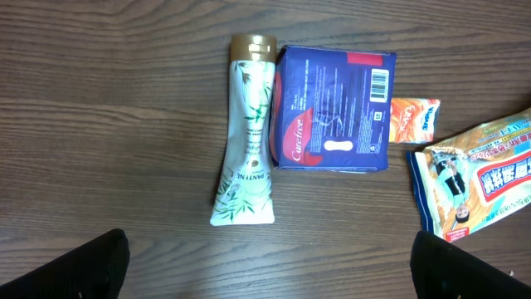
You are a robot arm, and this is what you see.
Against the blue pack, is the snack packet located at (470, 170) positioned right or left in this shot?
right
If the robot picked up the blue pack, which way would it have to carry it in the image to reach the snack packet, down or up?
down
Can you tell me whether moving the gripper 0.1 m forward would bring its fingertips beyond the snack packet? Reply YES or NO.
NO
